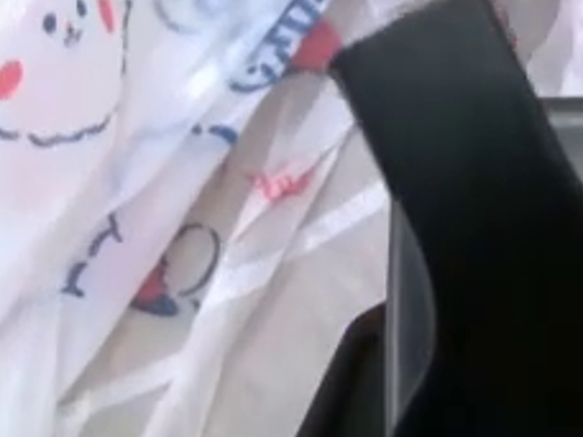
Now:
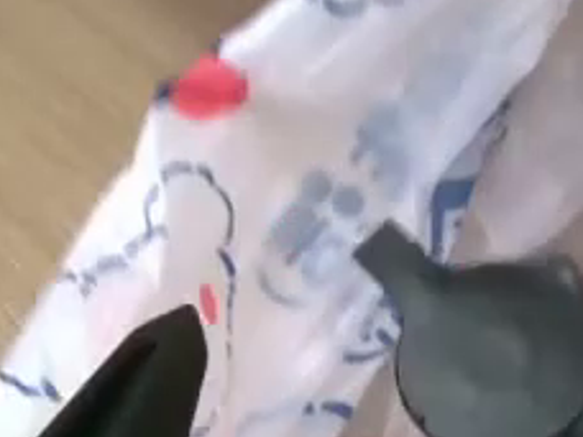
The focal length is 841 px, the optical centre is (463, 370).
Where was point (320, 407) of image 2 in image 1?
[207, 129]
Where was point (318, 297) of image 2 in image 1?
[209, 27]
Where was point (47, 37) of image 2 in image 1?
out of view
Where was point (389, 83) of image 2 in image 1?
out of view
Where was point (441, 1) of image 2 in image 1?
out of view
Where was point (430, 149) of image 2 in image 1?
out of view
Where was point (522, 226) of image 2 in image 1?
out of view
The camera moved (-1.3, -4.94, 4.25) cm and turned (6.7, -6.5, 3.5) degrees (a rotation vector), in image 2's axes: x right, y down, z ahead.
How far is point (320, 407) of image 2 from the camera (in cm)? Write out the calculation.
Same point in image 1: (207, 129)
Lens distortion: small
Without the rotation = (207, 129) rotated by (-6.7, 6.5, -3.5) degrees = (303, 250)
Shift in y = 250 − 407 = -157 px
Pixels from centre = 250 − 370 = -120 px
Depth = (focal length × move down − pixels from centre × move ahead) / shift = (841 × (-4.94) − (-120) × 4.25) / (-157) = (-4154.54 − (-510)) / (-157) = -3644.54 / (-157) = 23.2 cm
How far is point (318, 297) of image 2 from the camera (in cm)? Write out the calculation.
Same point in image 1: (209, 27)
Lens distortion: small
Without the rotation = (209, 27) rotated by (-6.7, 6.5, -3.5) degrees = (302, 157)
Shift in y = 157 − 297 = -140 px
Pixels from centre = 157 − 370 = -213 px
Depth = (focal length × move down − pixels from centre × move ahead) / shift = (841 × (-4.94) − (-213) × 4.25) / (-140) = (-4154.54 − (-905.25)) / (-140) = -3249.29 / (-140) = 23.2 cm
